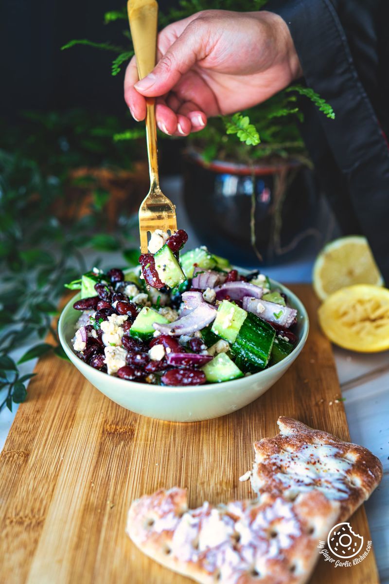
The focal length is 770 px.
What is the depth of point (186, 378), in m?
0.458
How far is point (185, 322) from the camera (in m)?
0.484
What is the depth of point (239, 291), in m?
0.518
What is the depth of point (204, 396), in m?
0.471
